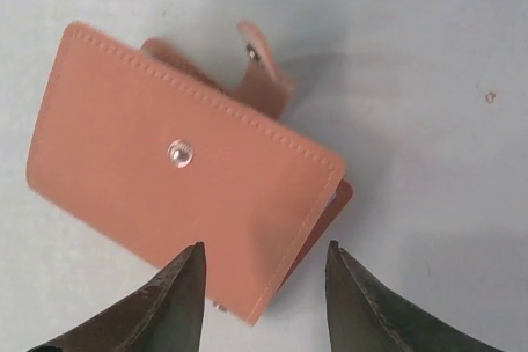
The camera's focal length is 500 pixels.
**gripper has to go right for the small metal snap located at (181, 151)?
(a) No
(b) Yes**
(a) No

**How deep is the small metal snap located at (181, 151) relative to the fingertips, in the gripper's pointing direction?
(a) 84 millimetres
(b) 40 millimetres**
(b) 40 millimetres

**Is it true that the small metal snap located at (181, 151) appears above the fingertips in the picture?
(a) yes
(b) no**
(a) yes

